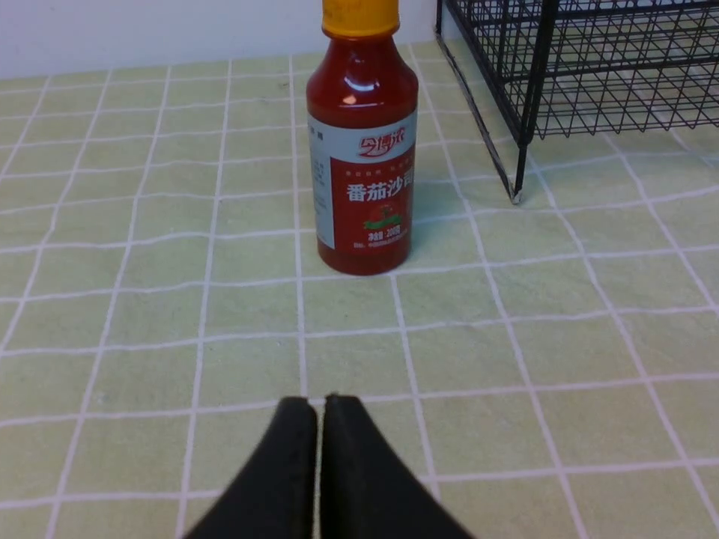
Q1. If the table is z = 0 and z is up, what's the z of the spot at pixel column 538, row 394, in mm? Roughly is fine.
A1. Approx. 0 mm.

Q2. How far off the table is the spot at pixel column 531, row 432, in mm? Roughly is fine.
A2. Approx. 0 mm.

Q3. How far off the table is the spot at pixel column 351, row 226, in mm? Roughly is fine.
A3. Approx. 30 mm.

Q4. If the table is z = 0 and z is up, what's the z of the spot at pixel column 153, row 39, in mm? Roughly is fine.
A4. Approx. 20 mm.

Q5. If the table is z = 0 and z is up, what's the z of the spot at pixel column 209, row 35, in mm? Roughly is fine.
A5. Approx. 19 mm.

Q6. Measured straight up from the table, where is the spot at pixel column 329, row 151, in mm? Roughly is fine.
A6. Approx. 70 mm.

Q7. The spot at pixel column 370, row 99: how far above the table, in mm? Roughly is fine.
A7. Approx. 96 mm.

